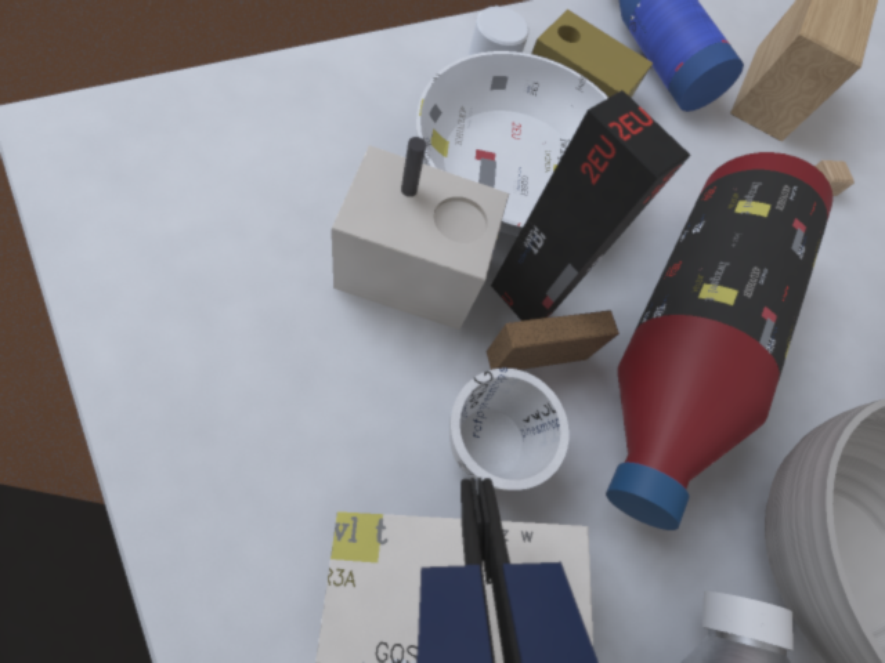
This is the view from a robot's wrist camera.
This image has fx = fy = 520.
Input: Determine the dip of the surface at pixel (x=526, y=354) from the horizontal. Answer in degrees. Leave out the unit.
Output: 90
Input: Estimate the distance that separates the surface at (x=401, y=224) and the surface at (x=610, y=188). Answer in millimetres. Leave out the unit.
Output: 87
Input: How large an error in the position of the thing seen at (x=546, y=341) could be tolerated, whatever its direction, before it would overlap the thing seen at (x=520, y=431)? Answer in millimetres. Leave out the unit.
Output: 11
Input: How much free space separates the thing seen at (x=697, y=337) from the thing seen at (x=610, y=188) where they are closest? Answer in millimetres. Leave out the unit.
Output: 36
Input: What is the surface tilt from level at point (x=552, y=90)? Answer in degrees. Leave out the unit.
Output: 57
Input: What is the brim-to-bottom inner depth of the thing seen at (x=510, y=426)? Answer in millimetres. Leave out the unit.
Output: 32
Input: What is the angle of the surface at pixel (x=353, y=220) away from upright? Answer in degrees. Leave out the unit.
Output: 90
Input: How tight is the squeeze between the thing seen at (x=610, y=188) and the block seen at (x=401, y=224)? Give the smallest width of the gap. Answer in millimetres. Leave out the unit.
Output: 9
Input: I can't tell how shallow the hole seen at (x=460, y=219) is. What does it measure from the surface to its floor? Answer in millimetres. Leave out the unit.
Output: 3
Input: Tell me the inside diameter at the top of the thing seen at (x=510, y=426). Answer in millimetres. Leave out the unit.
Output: 42
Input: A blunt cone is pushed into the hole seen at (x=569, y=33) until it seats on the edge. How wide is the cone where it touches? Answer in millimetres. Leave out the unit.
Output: 16
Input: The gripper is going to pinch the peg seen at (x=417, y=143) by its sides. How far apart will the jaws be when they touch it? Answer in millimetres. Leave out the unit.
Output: 7
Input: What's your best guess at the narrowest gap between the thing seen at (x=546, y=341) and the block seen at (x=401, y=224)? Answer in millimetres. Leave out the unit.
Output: 18
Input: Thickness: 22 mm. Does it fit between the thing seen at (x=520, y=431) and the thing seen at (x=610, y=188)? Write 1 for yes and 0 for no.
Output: 1
